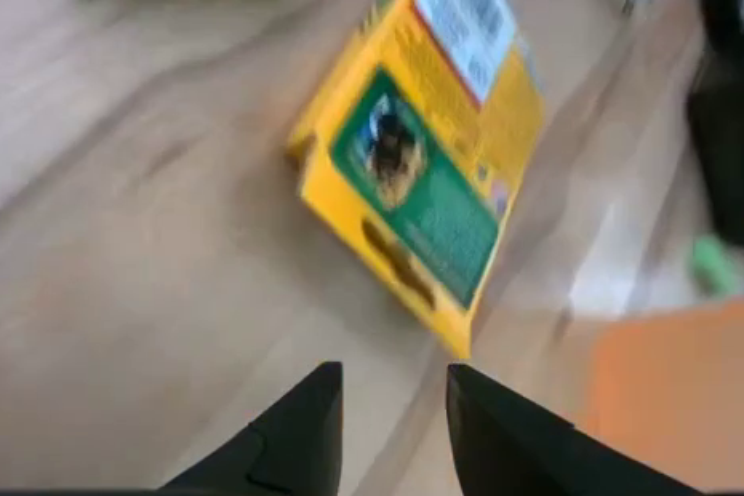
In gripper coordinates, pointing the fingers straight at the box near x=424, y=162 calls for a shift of 10 mm right and 41 mm up.
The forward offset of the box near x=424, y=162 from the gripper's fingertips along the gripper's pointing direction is 42 mm.
